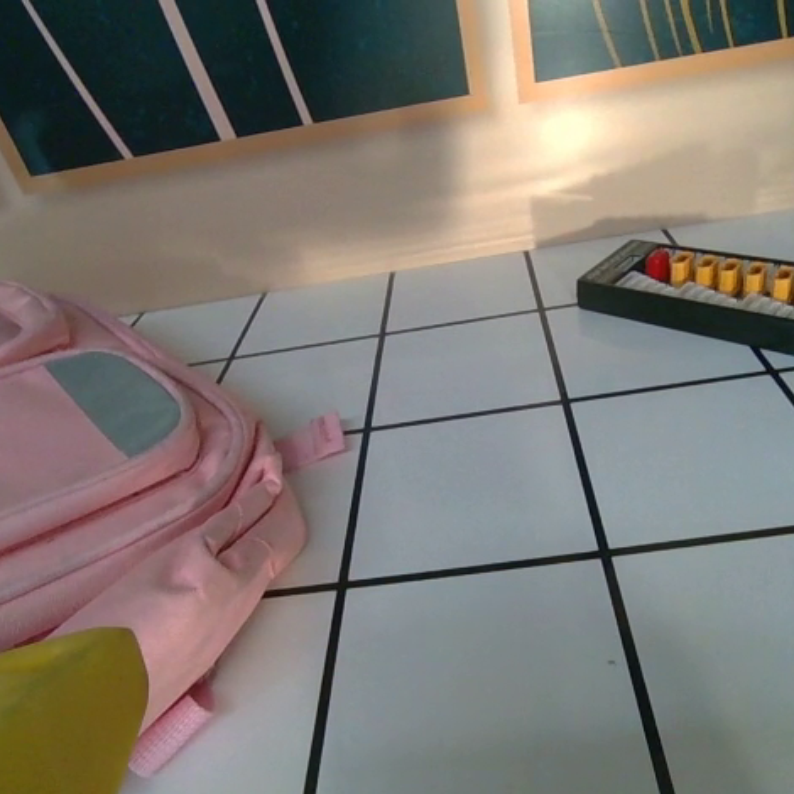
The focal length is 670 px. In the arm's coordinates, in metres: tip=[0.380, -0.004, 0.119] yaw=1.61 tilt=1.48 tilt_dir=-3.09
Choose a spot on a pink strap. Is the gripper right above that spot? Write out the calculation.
Pink strap: pixel (169, 734)
Spot straight below the gripper: below the picture
Gap right in the picture ≈ -0.107 m
Gap up in the picture ≈ 0.061 m
Picture right, in the arm's axes = (cos(yaw), sin(yaw)) = (cos(1.61), sin(1.61)) = (-0.039, 0.999)
Picture up, in the arm's axes = (-sin(yaw), cos(yaw)) = (-0.999, -0.039)
Move = gap right * picture right + gap up * picture up = -0.107 * (-0.039, 0.999) + 0.061 * (-0.999, -0.039) = (-0.057, -0.109) m
Goal = tip + move = (0.380, -0.004) + (-0.057, -0.109) = (0.323, -0.113) m
Distance to move = sqrt((-0.057)^2 + (-0.109)^2) = 0.123 m
Lined up (within 0.02 m)? 0.123 >= 0.02, so no
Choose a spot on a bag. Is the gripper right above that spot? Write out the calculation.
Bag: pixel (98, 489)
Spot straight below the gripper: below the picture
Gap right in the picture ≈ -0.132 m
Gap up in the picture ≈ 0.120 m
Picture right, in the arm's axes = (cos(yaw), sin(yaw)) = (cos(1.61), sin(1.61)) = (-0.039, 0.999)
Picture up, in the arm's axes = (-sin(yaw), cos(yaw)) = (-0.999, -0.039)
Move = gap right * picture right + gap up * picture up = -0.132 * (-0.039, 0.999) + 0.120 * (-0.999, -0.039) = (-0.115, -0.137) m
Goal = tip + move = (0.380, -0.004) + (-0.115, -0.137) = (0.265, -0.141) m
Distance to move = sqrt((-0.115)^2 + (-0.137)^2) = 0.179 m
Lined up (within 0.02 m)? 0.179 >= 0.02, so no
